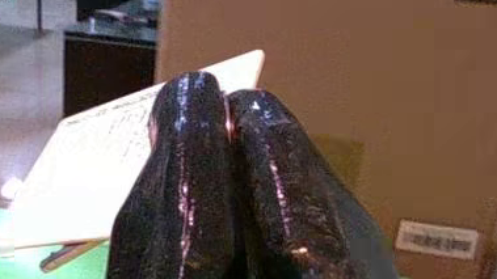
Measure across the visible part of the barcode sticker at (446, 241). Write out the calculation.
Physical span ≈ 6.9 cm
Opposite edges: (397, 234), (478, 246)
Apparent span = √((478 - 397)² + (246 - 234)²) = 82 px
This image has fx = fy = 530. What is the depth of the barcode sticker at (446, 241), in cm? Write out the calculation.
Distance from the camera = focal length · physical span / apparent span = 530 · 6.9 / 82 = 44.6 cm
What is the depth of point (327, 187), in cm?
6.7
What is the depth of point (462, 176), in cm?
45.4
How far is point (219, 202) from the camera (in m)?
0.064
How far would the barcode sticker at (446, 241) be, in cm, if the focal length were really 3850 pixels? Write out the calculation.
Distance from the camera = focal length · physical span / apparent span = 3850 · 6.9 / 82 = 324.0 cm
